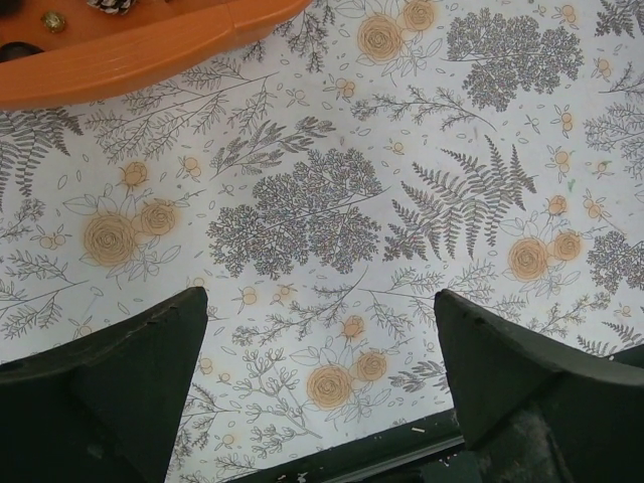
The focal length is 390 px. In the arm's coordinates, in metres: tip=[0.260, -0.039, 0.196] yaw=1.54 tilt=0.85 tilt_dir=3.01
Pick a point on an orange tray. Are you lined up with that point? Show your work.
Orange tray: pixel (106, 55)
Spot straight below the gripper: (293, 263)
Gap right in the picture ~ -0.107 m
Gap up in the picture ~ 0.116 m
Picture right, in the arm's axes = (cos(yaw), sin(yaw)) = (cos(1.54), sin(1.54)) = (0.031, 1.000)
Picture up, in the arm's axes = (-sin(yaw), cos(yaw)) = (-1.000, 0.031)
Move = gap right * picture right + gap up * picture up = -0.107 * (0.031, 1.000) + 0.116 * (-1.000, 0.031) = (-0.119, -0.103) m
New position = tip + move = (0.260, -0.039) + (-0.119, -0.103) = (0.141, -0.142) m
Length of the move = sqrt((-0.119)**2 + (-0.103)**2) = 0.157 m
Lined up (within 0.02 m)? 0.157 >= 0.02, so no
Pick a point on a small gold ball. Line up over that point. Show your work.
Small gold ball: pixel (54, 22)
Spot straight below the gripper: (293, 263)
Gap right in the picture ~ -0.180 m
Gap up in the picture ~ 0.178 m
Picture right, in the arm's axes = (cos(yaw), sin(yaw)) = (cos(1.54), sin(1.54)) = (0.031, 1.000)
Picture up, in the arm's axes = (-sin(yaw), cos(yaw)) = (-1.000, 0.031)
Move = gap right * picture right + gap up * picture up = -0.180 * (0.031, 1.000) + 0.178 * (-1.000, 0.031) = (-0.184, -0.174) m
New position = tip + move = (0.260, -0.039) + (-0.184, -0.174) = (0.076, -0.213) m
Length of the move = sqrt((-0.184)**2 + (-0.174)**2) = 0.253 m
Lined up before moving (within 0.02 m)? 0.253 >= 0.02, so no
